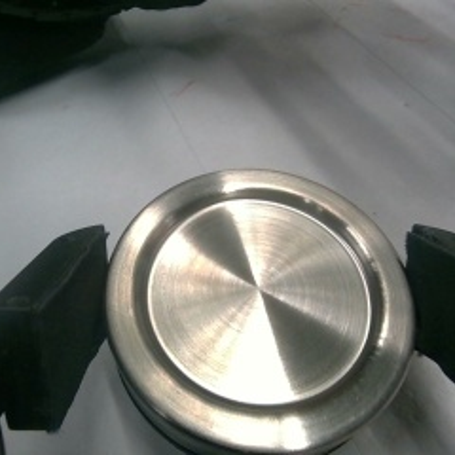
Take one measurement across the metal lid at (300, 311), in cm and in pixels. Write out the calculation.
Physical span ~ 5.9 cm
Edges: (109, 311), (412, 311)
Span in the image = 412 - 109 = 303 px
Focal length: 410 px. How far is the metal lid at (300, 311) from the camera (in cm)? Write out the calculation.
Depth = focal length * physical span / span in the image = 410 * 5.9 / 303 = 8.0 cm
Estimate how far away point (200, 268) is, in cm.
8.6
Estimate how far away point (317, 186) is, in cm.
9.6
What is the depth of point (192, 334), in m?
0.078
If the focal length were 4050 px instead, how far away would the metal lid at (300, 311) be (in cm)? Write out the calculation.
Depth = focal length * physical span / span in the image = 4050 * 5.9 / 303 = 78.9 cm
